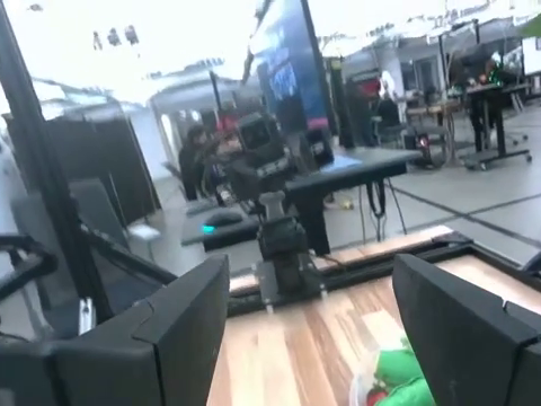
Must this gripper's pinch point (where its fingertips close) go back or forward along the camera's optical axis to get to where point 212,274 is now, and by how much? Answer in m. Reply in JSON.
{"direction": "back", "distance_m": 0.019}

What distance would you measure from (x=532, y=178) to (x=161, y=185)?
4035 mm

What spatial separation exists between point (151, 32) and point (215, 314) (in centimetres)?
457.4

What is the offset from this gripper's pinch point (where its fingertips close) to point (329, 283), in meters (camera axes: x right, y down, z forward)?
(0.103, 0.138, 0.607)

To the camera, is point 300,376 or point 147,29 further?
point 147,29

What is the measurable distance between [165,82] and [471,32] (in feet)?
13.040

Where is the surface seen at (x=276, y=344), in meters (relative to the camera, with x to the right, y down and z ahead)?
(0.010, 0.227, 0.586)

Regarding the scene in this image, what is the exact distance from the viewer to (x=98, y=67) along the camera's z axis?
4027 mm

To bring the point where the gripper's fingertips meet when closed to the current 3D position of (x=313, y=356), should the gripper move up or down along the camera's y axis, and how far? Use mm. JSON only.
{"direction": "down", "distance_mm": 208}

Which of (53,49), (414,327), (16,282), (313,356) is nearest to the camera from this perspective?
(414,327)

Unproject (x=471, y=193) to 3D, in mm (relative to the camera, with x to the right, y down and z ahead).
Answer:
(2039, -97, 3663)

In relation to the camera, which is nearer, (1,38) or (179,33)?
(1,38)

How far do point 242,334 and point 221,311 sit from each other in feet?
1.904

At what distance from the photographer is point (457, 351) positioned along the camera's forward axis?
7.4 cm

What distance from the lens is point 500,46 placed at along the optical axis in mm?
4230

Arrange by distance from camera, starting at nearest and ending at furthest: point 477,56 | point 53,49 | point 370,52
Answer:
point 53,49 → point 477,56 → point 370,52

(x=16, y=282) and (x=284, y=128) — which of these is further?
(x=284, y=128)

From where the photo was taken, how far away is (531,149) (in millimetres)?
4750

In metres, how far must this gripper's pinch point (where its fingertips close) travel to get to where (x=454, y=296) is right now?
0.042

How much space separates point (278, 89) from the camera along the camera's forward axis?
4.014 feet

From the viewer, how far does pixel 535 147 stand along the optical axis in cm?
482.8

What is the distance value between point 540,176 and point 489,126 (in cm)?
104.4

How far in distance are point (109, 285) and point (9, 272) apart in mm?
300

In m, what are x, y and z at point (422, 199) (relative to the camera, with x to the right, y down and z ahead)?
(1.626, -0.042, 3.899)

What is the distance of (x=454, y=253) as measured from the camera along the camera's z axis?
725 mm

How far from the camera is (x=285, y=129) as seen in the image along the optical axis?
128.0cm

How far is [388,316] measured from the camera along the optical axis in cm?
59.2
